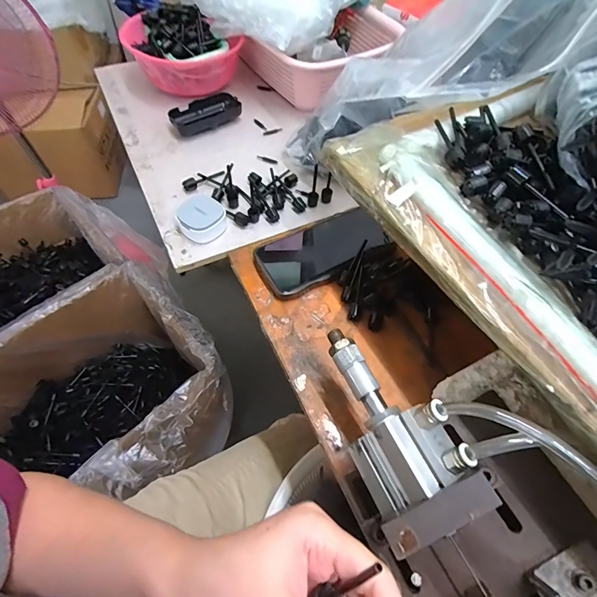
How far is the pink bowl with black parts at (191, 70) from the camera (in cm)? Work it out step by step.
Edge pixels: (118, 37), (237, 63)
Real size ≈ 19.8 cm
Apparent size = √((237 - 118)² + (63 - 37)²) = 122 px
Focal length ≈ 360 px
Distance from the camera = focal length · real size / apparent size = 360 · 19.8 / 122 = 58.4 cm
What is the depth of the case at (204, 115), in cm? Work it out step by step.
Edge pixels: (172, 125), (241, 103)
Real size ≈ 11.3 cm
Apparent size = √((241 - 172)² + (125 - 103)²) = 72 px
Distance from the camera = focal length · real size / apparent size = 360 · 11.3 / 72 = 56.5 cm
